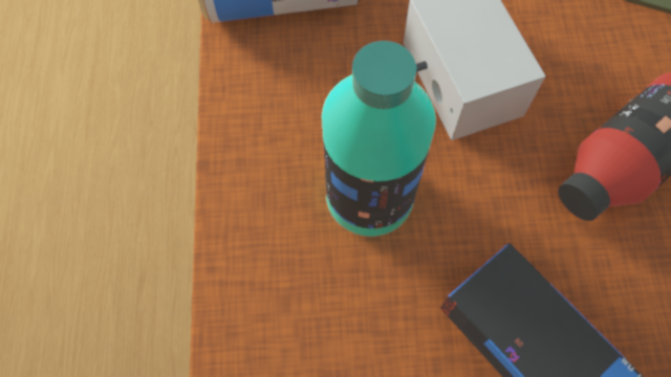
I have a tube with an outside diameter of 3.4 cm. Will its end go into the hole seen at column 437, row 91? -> no
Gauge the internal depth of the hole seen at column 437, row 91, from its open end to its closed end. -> roughly 0.4 cm
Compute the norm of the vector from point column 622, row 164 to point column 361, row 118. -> roughly 18.4 cm
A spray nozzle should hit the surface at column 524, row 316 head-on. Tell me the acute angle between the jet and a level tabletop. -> roughly 90 degrees
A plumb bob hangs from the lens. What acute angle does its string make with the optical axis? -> roughly 23 degrees
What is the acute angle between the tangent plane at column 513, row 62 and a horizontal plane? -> roughly 0 degrees
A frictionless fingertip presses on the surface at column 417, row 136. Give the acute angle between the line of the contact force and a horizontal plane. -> roughly 30 degrees
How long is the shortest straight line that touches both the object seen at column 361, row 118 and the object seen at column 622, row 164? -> roughly 9.2 cm
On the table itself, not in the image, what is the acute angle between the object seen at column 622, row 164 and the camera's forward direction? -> roughly 51 degrees
